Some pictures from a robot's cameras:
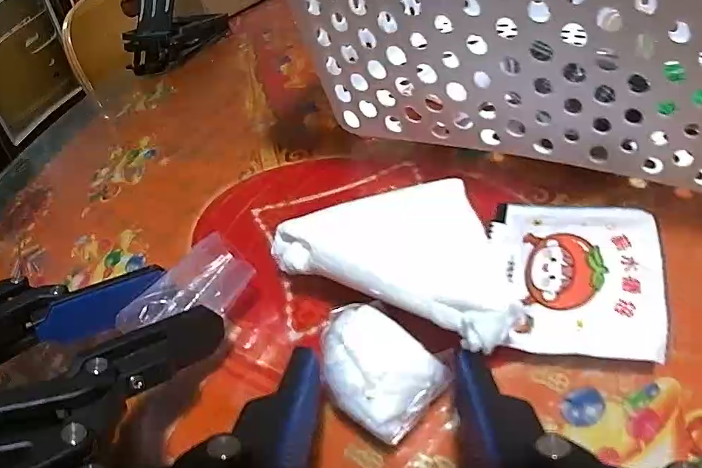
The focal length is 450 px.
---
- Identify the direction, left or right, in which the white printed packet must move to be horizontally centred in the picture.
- left
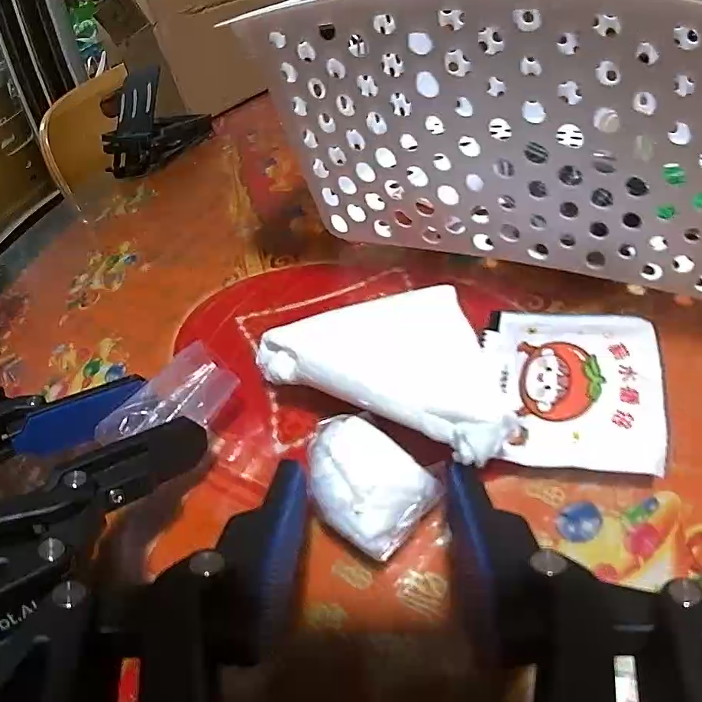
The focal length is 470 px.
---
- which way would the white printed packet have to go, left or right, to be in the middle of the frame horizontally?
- left
